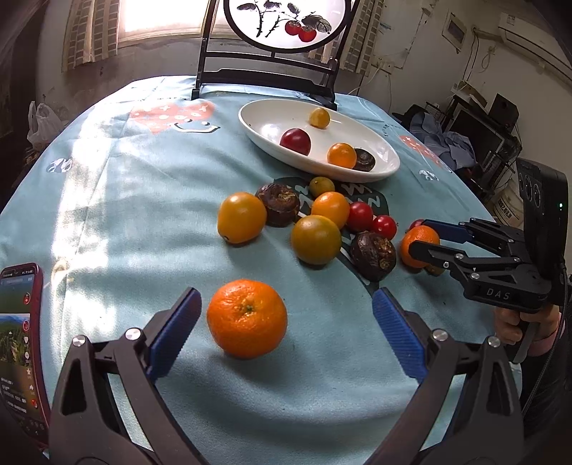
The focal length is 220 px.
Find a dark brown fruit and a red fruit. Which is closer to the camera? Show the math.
Dark brown fruit: pixel (281, 200), depth ≈ 19.2 cm
Red fruit: pixel (295, 139), depth ≈ 24.1 cm
Compare the depths: 19.2 < 24.1
Answer: dark brown fruit
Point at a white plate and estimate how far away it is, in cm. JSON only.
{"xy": [265, 120], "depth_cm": 33.6}
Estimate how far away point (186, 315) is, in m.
0.091
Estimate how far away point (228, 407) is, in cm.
9.0
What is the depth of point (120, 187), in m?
0.177
